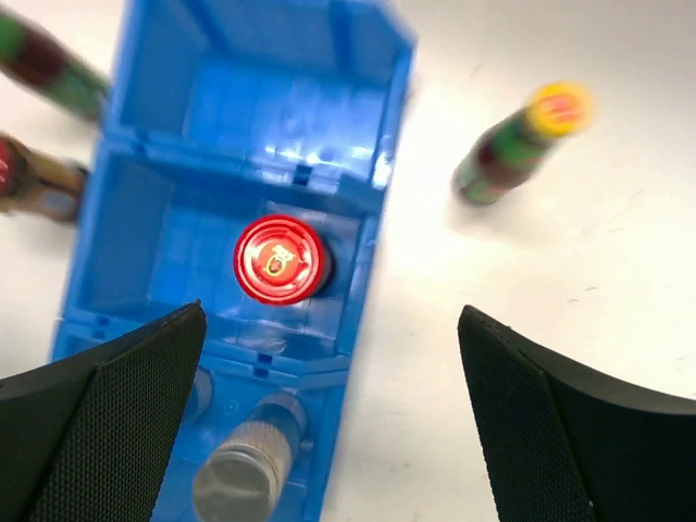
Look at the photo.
the red lid near (x=280, y=260) observed depth (millimetres) ... 306
the red lid near (x=280, y=260) / the yellow cap near (x=559, y=110) distance (millimetres) ... 203
range to the spot at (x=289, y=394) (millimetres) ... 438
the yellow cap near (x=559, y=110) z-depth (millimetres) ... 252
the spot at (x=289, y=394) → the spot at (x=446, y=235) length (millimetres) ... 230
the spot at (x=377, y=154) camera range (millimetres) ... 394
the spot at (x=4, y=405) z-depth (millimetres) ... 66
distance camera to the spot at (x=374, y=409) (millimetres) ... 436
